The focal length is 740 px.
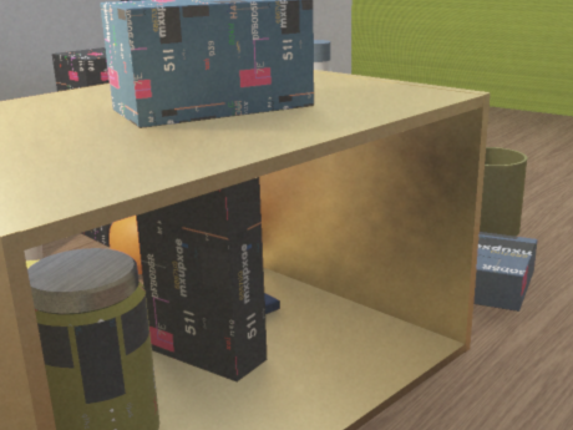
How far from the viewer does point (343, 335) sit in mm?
631

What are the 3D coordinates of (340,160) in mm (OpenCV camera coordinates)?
(48, -48, 656)

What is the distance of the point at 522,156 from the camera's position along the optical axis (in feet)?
2.801

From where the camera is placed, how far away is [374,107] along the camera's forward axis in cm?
50.9

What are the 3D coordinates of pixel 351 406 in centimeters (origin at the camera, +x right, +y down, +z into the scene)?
(4.8, 13.9, 53.2)

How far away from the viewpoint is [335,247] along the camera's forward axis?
0.689 metres

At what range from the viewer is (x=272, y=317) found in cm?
66.7

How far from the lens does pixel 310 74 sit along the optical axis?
50.9 cm

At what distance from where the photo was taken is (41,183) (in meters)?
0.362

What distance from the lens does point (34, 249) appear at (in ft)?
2.647

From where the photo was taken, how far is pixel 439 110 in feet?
1.651
